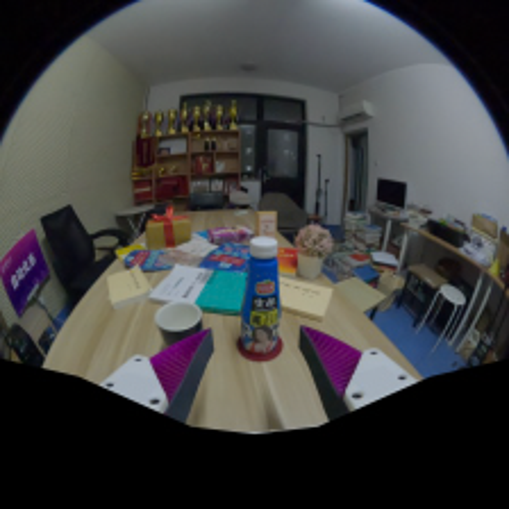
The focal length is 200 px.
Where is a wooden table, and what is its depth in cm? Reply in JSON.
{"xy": [251, 391], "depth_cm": 26.0}
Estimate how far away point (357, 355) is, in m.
0.092
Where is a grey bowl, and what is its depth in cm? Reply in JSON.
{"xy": [180, 321], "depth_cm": 33.8}
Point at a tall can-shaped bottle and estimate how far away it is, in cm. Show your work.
Location: (262, 287)
Opposite edges: (246, 298), (278, 298)
Apparent span = 278 - 246 = 32 px
Physical span ≈ 5.0 cm
Depth = focal length · physical span / apparent span = 200 · 5.0 / 32 = 31.2 cm
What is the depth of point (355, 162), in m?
3.295
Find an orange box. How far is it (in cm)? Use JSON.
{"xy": [164, 228], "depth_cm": 79.4}
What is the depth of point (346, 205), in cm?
381.5
